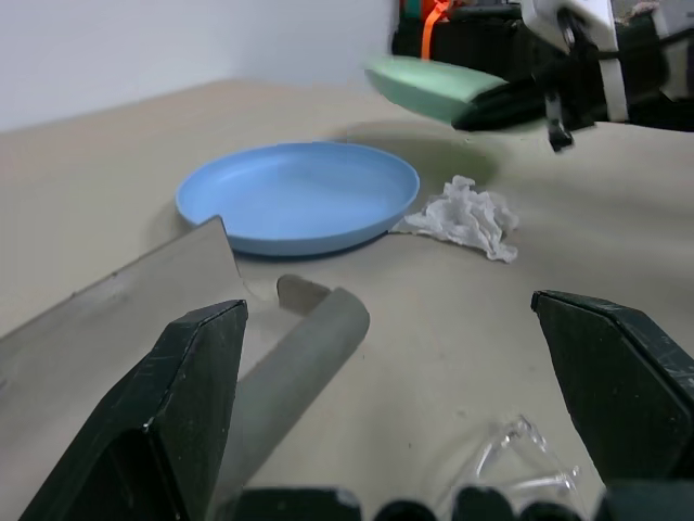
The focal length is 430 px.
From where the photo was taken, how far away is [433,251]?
292 mm

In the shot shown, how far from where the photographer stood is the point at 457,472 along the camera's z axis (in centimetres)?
16.1

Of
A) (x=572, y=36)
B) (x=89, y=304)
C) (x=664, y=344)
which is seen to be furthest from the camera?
(x=572, y=36)

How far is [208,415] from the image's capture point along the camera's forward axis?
0.07 meters

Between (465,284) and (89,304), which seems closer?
(89,304)

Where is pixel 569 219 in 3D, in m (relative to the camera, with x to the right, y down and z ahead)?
(0.173, -0.034, 0.332)

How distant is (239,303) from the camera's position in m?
0.10

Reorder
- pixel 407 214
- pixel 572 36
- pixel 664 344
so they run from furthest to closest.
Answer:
1. pixel 407 214
2. pixel 572 36
3. pixel 664 344

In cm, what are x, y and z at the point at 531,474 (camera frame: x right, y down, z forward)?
(6.9, 8.0, 16.0)

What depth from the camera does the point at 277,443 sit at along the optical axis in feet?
0.51

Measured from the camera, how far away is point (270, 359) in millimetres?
166

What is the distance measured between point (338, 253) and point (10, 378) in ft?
0.62

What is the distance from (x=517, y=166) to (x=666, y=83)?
170mm

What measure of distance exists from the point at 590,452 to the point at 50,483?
0.291ft

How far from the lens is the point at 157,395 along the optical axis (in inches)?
2.43

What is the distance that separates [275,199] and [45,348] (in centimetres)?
23.6

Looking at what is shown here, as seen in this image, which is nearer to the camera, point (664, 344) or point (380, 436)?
point (664, 344)

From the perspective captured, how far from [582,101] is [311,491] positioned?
0.989 ft

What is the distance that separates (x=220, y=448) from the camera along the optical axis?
0.264 feet

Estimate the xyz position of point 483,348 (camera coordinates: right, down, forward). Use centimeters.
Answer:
(6.9, 4.3, 21.7)

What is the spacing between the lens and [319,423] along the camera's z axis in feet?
0.60

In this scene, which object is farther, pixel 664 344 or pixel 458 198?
pixel 458 198

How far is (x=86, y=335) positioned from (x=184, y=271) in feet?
0.16
